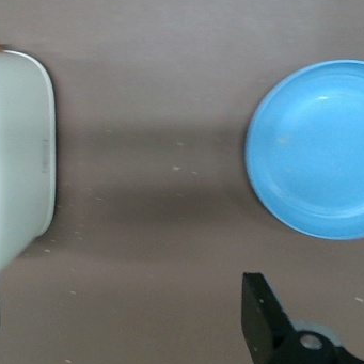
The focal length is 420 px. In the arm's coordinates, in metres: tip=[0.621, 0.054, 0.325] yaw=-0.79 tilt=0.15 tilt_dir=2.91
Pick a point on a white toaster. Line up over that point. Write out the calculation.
White toaster: pixel (6, 133)
Going straight down, the gripper lands at: (174, 130)
Gap right in the image ~ -0.143 m
Gap up in the image ~ 0.022 m
Image right, in the arm's axes = (cos(yaw), sin(yaw)) = (cos(-0.79), sin(-0.79)) = (0.704, -0.710)
Image up, in the arm's axes = (-sin(yaw), cos(yaw)) = (0.710, 0.704)
Move = gap right * image right + gap up * image up = -0.143 * (0.704, -0.710) + 0.022 * (0.710, 0.704) = (-0.085, 0.117) m
Goal = tip + move = (0.621, 0.054) + (-0.085, 0.117) = (0.536, 0.171) m
Distance to move = sqrt((-0.085)**2 + 0.117**2) = 0.145 m
Lined up before the move (within 0.02 m)? 0.145 >= 0.02, so no
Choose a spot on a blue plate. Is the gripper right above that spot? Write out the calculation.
Blue plate: pixel (344, 149)
Going straight down, the gripper lands at: (174, 130)
Gap right in the image ~ 0.190 m
Gap up in the image ~ -0.019 m
Image right, in the arm's axes = (cos(yaw), sin(yaw)) = (cos(-0.79), sin(-0.79)) = (0.704, -0.710)
Image up, in the arm's axes = (-sin(yaw), cos(yaw)) = (0.710, 0.704)
Move = gap right * image right + gap up * image up = 0.190 * (0.704, -0.710) + (-0.019) * (0.710, 0.704) = (0.120, -0.148) m
Goal = tip + move = (0.621, 0.054) + (0.120, -0.148) = (0.741, -0.094) m
Distance to move = sqrt(0.120**2 + (-0.148)**2) = 0.191 m
Lined up (within 0.02 m)? 0.191 >= 0.02, so no
